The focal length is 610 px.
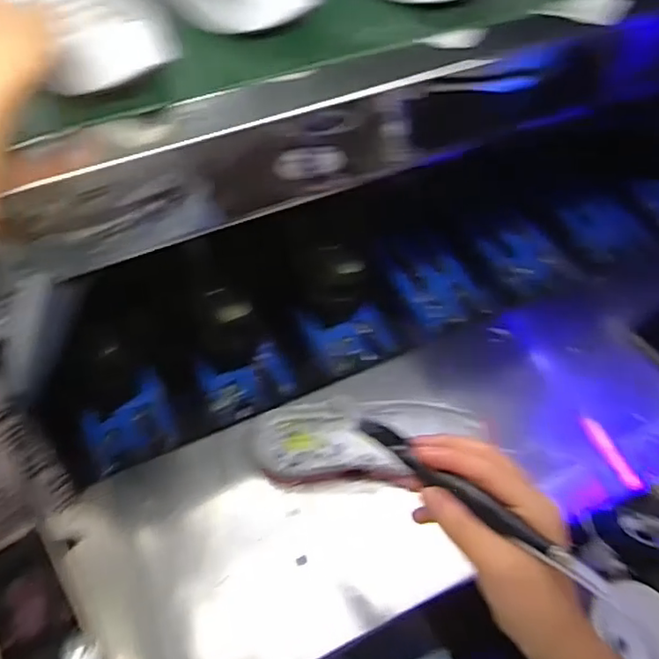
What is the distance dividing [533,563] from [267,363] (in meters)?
0.45

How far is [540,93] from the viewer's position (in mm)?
937

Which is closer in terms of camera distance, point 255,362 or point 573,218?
point 255,362

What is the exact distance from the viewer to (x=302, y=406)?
0.66 metres

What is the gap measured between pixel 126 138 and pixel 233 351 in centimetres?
35.9

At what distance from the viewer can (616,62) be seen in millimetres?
904

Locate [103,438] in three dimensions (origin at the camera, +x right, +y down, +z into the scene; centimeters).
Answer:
(-25.4, 12.2, 69.3)

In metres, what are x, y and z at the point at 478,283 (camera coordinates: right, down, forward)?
(0.215, -0.067, 0.883)

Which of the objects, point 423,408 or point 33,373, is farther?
point 423,408

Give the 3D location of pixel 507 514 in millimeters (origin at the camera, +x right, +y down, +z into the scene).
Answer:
(103, 107, 357)

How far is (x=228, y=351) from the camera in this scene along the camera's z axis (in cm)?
77.2

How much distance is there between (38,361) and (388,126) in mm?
644

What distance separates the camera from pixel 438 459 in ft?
1.21

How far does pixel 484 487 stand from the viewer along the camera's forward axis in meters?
0.36

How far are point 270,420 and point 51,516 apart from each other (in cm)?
22.0

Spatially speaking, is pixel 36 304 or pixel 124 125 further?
pixel 124 125

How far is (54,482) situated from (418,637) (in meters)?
0.43

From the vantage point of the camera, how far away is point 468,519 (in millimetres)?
358

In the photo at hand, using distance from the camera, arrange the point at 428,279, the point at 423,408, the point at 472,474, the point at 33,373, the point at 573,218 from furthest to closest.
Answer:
the point at 573,218 → the point at 428,279 → the point at 423,408 → the point at 472,474 → the point at 33,373

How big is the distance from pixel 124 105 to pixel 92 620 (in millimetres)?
444

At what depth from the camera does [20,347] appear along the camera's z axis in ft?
1.07

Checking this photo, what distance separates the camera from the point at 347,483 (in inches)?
24.45

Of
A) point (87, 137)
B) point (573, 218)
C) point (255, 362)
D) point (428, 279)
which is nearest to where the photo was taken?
point (87, 137)
